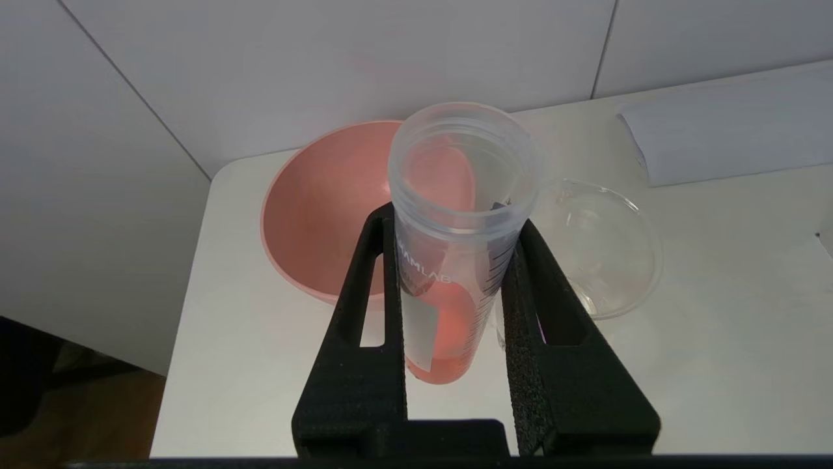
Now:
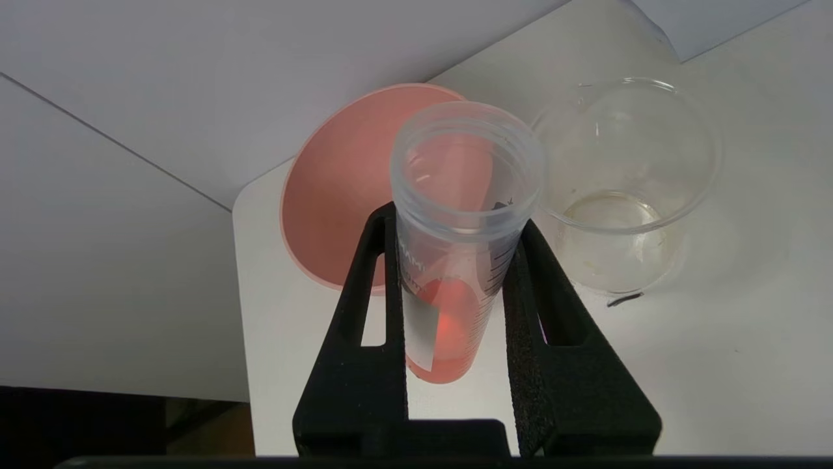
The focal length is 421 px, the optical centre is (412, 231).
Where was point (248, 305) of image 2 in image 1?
[199, 275]
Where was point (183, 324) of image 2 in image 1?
[117, 273]
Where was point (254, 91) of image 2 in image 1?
[276, 80]
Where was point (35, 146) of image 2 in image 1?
[45, 56]
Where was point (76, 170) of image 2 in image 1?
[76, 92]
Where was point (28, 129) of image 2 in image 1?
[46, 39]
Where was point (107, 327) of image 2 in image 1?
[36, 252]
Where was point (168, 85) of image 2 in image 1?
[199, 48]
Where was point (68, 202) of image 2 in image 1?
[53, 118]
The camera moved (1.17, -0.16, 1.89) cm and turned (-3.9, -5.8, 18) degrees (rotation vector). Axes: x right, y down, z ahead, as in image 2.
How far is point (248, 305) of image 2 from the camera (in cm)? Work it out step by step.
In image 1: (199, 275)
Lens distortion: small
Corrected for the turn = (199, 275) rotated by (3.9, 5.8, -18) degrees = (269, 299)
Shift in x = 269 − 248 = 21 px
Pixels from centre = 269 − 412 = -143 px
Depth = (focal length × move right − pixels from centre × move ahead) ÷ shift = (421 × 1.17 − (-143) × 1.89) ÷ 21 = (492.57 − (-270.27)) ÷ 21 = 762.84 ÷ 21 = 36.3 cm
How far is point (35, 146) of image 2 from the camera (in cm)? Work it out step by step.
In image 1: (45, 56)
Lens distortion: small
Corrected for the turn = (45, 56) rotated by (3.9, 5.8, -18) degrees = (71, 148)
Shift in x = 71 − 35 = 36 px
Pixels from centre = 71 − 412 = -341 px
Depth = (focal length × move right − pixels from centre × move ahead) ÷ shift = (421 × 1.17 − (-341) × 1.89) ÷ 36 = (492.57 − (-644.49)) ÷ 36 = 1137.06 ÷ 36 = 31.6 cm
